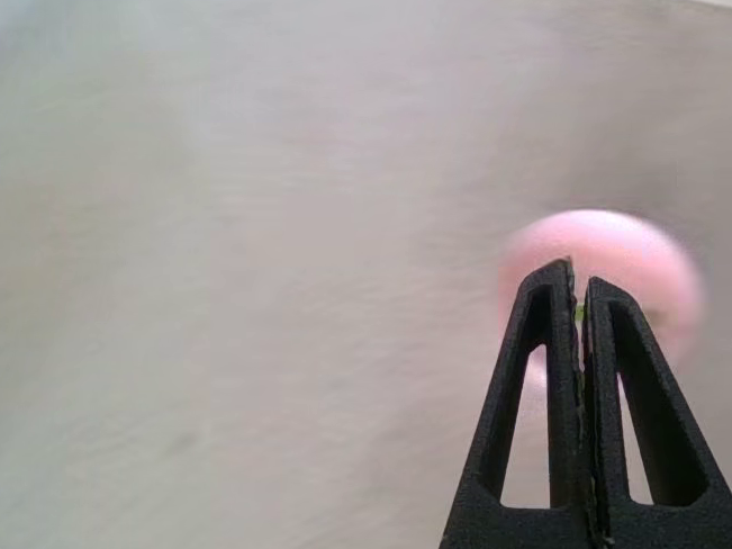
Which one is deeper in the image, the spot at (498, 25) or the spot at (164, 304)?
spot at (498, 25)
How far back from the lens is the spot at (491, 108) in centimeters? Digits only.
55.8
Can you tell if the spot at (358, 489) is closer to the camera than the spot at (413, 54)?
yes
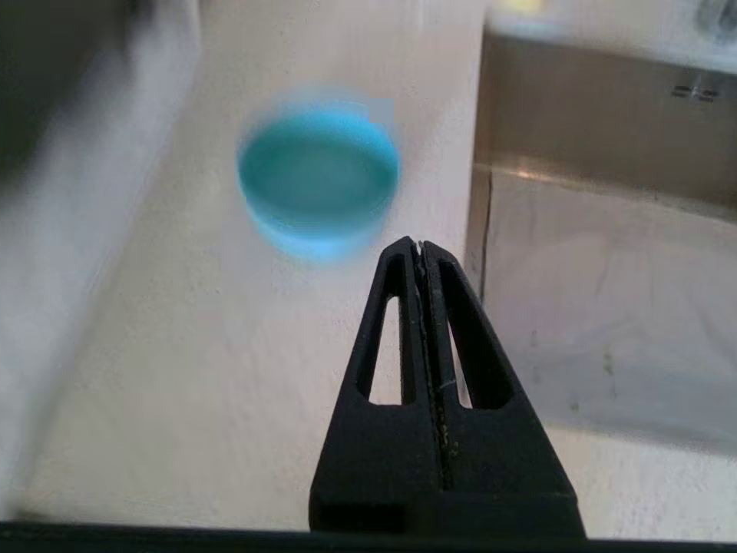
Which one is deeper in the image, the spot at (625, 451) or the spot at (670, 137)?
spot at (670, 137)
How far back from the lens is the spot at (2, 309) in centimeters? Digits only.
33.3
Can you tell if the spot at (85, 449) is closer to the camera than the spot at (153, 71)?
yes
